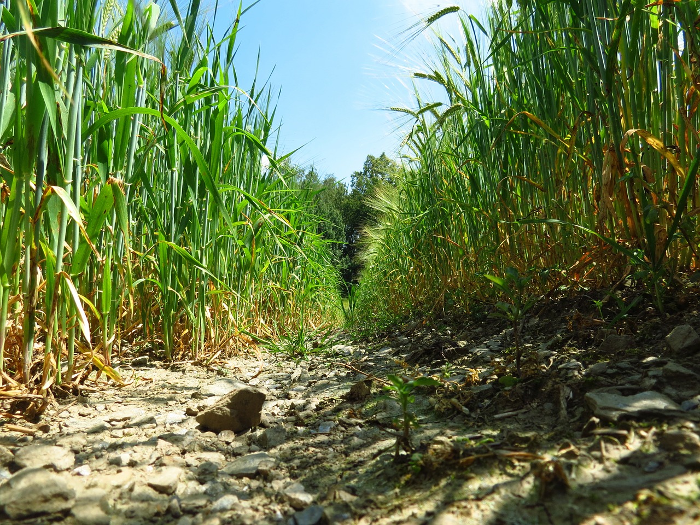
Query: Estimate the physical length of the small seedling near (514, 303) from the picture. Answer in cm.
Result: 14.1 cm.
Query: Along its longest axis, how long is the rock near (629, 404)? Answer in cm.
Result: 8.4 cm.
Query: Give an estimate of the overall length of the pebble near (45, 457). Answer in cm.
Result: 5.7 cm.
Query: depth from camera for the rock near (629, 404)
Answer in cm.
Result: 45.1 cm.
